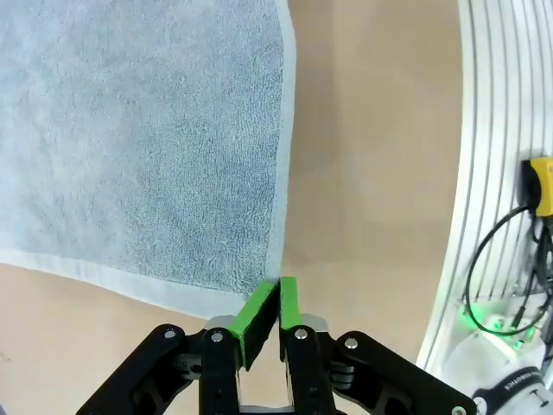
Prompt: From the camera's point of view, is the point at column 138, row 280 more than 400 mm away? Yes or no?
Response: no

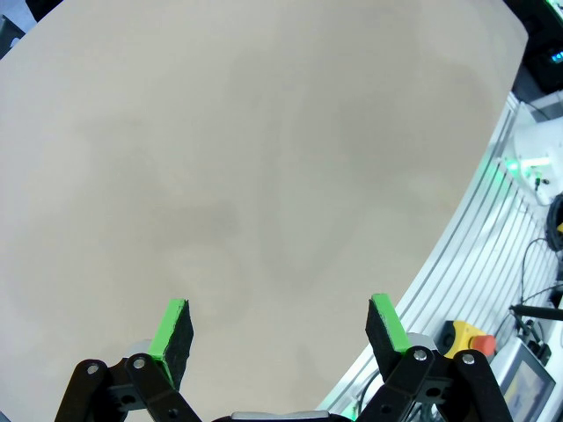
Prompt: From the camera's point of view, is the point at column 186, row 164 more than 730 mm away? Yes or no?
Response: no

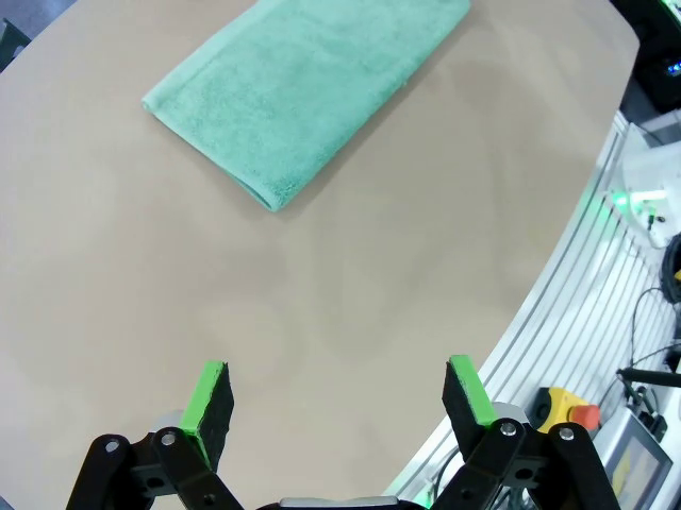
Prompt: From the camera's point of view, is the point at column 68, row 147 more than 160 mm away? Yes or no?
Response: yes

